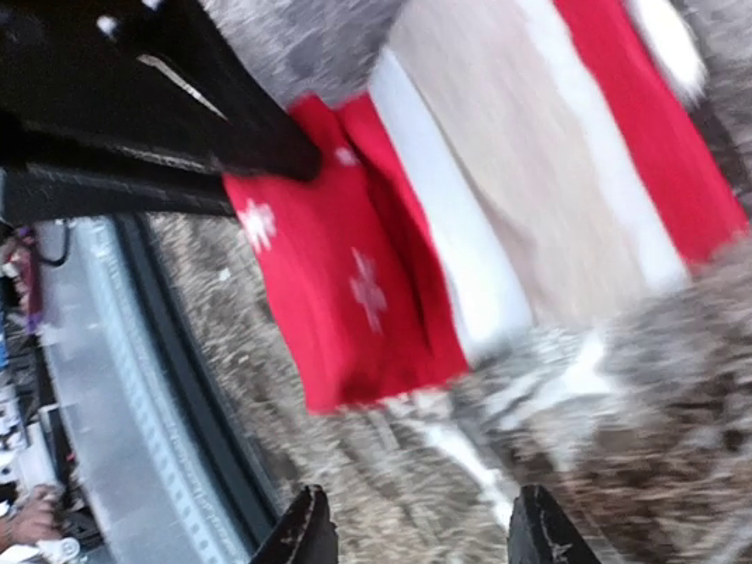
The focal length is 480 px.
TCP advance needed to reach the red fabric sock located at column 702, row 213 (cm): 2.2
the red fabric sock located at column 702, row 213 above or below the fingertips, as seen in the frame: above
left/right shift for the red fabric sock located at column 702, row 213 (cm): right: 4.7
